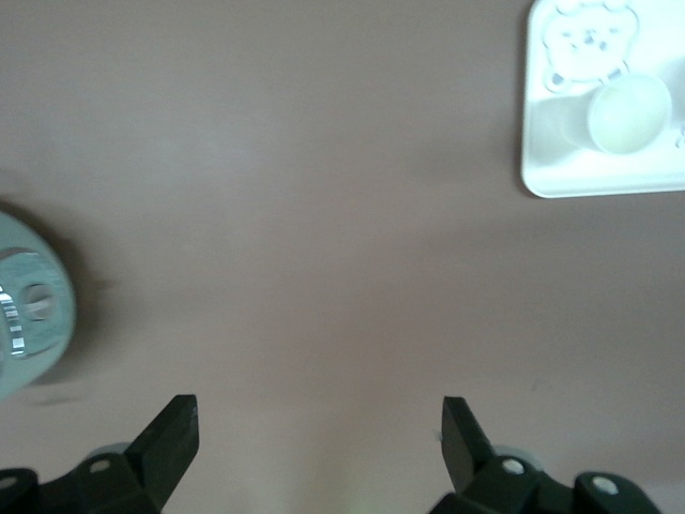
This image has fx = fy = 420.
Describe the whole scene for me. The camera looks down on a smooth, mostly empty greyish-beige surface, with two black gripper fingers reaching in from the bottom. A white tray with a cartoon animal face and a pale cup on it is partly in view at the upper right. A pale green round object with a shiny metallic part is cut off by the left edge.
Distance, the tray at pixel (551, 171) to point (401, 328)? A rough figure will do. Tell me briefly. Approximately 0.26 metres.
Can you tell how far point (401, 328) is from the camera? A rough figure will do. Tell me briefly. 0.55 metres or so.
whether point (71, 428) is farther from the viewer than the tray at pixel (551, 171)
Yes or no? yes
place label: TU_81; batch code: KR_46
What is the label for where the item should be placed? The place label is TU_81.
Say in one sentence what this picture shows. A black two-fingered gripper is over a plain greyish-beige surface, with a white tray holding a cup at the upper right and a pale green round object at the left edge.
Range to point (614, 24)? A rough figure will do. Tell me briefly. Its depth is about 0.45 metres.
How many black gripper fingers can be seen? Two black gripper fingers can be seen.
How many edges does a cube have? Twelve edges
